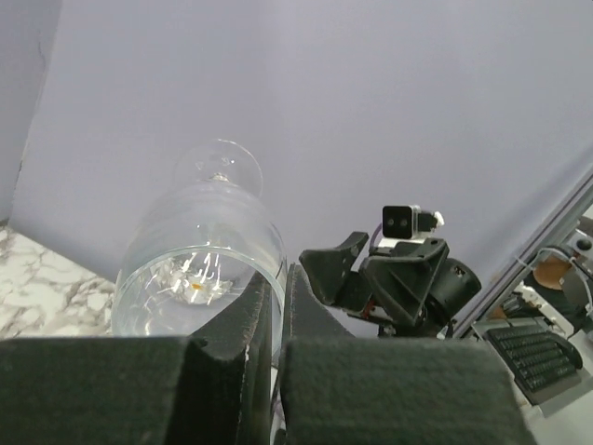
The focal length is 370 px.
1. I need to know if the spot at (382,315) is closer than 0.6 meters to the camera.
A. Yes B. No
A.
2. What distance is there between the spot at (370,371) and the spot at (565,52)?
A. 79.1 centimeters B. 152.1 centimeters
A.
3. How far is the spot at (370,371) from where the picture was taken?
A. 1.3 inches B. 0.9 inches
A.
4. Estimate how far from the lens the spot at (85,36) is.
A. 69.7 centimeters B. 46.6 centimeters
A.
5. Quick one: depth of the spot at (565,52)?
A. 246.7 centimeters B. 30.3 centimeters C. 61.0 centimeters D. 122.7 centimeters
C.
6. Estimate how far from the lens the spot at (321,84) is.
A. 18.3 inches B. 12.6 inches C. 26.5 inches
C.
